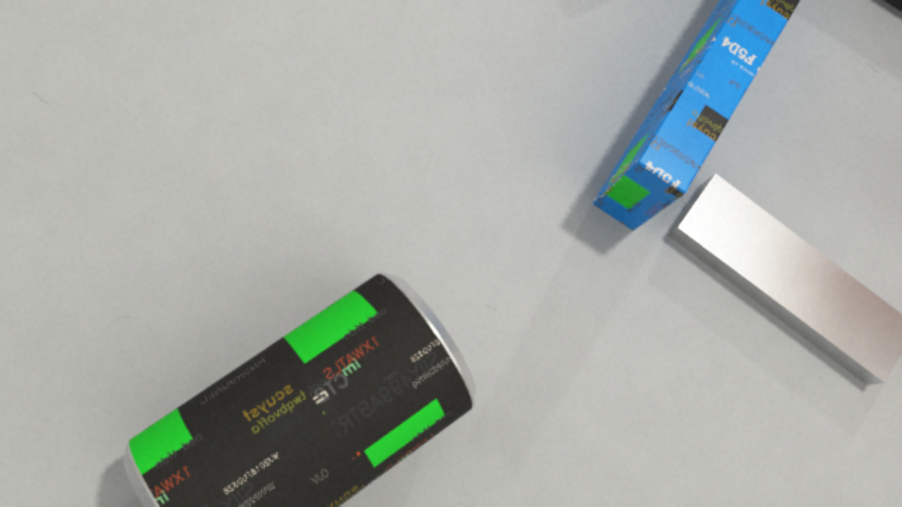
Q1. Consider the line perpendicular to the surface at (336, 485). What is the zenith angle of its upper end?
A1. 51°

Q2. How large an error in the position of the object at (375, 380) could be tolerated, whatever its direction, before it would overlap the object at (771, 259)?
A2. 4.9 inches

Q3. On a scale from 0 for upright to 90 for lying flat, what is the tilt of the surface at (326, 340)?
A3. 52°

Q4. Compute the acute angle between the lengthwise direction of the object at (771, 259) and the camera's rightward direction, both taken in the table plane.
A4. 36°

